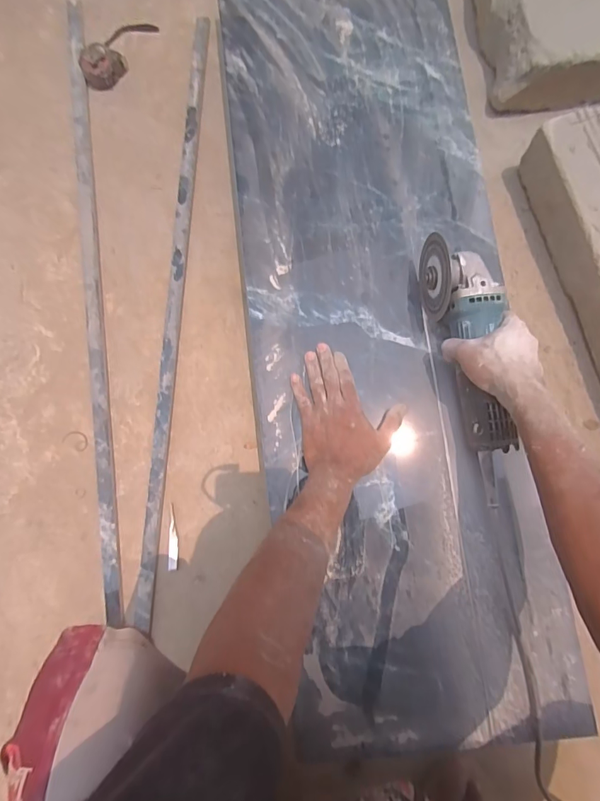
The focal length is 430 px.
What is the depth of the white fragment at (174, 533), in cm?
66.7
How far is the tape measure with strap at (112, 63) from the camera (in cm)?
78.9
